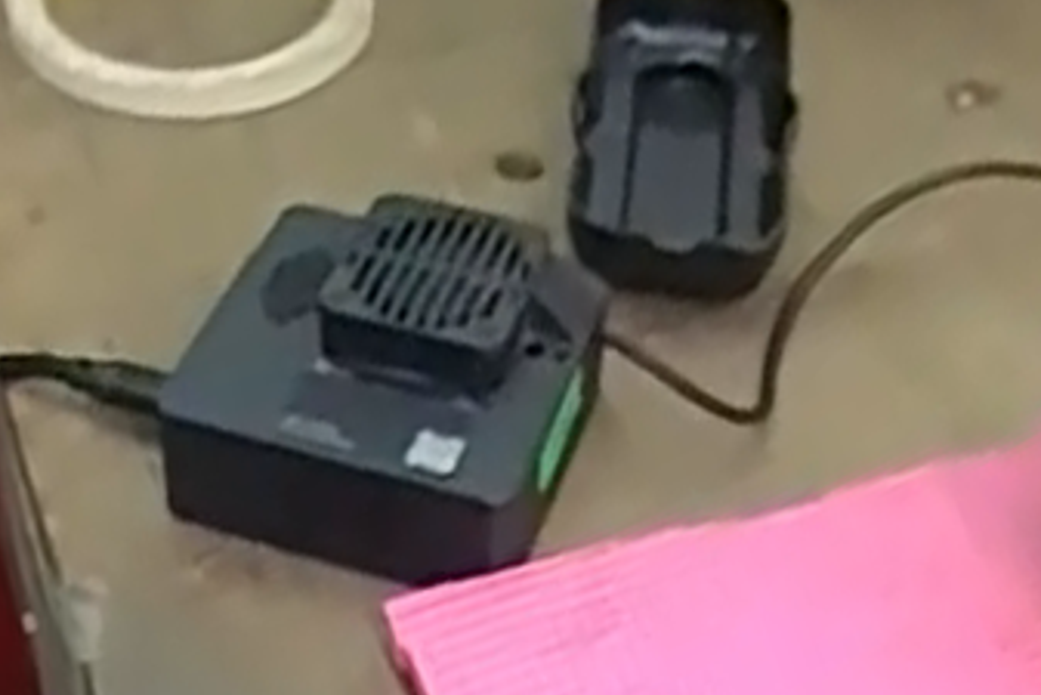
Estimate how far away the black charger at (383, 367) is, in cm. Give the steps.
Edges: (162, 389), (598, 389)
Physical size ~ 9.2 cm
Size in the image = 598 - 162 = 436 px
Focal length ~ 2140 px
Distance = focal length * physical size / size in the image = 2140 * 9.2 / 436 = 45.2 cm
